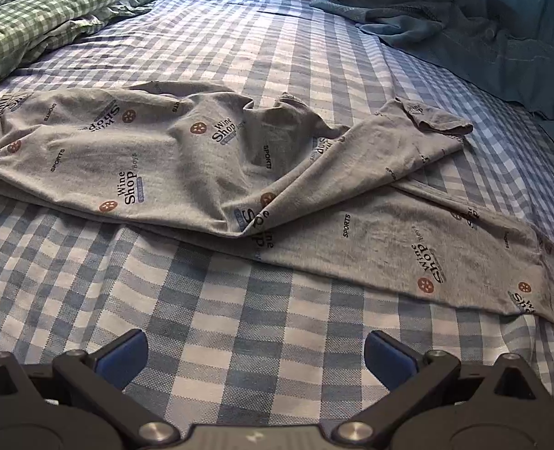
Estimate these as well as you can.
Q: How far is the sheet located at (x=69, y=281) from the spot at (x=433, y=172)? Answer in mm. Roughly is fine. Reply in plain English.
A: The actual distance between the sheet located at (x=69, y=281) and the spot at (x=433, y=172) is close to 427 millimetres.
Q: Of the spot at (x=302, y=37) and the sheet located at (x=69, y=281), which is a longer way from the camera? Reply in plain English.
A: Between the spot at (x=302, y=37) and the sheet located at (x=69, y=281), the greater distance from the camera belongs to the spot at (x=302, y=37).
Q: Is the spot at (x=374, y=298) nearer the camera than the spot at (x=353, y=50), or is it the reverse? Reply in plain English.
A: Between the spot at (x=374, y=298) and the spot at (x=353, y=50), the lens is nearest to the spot at (x=374, y=298).
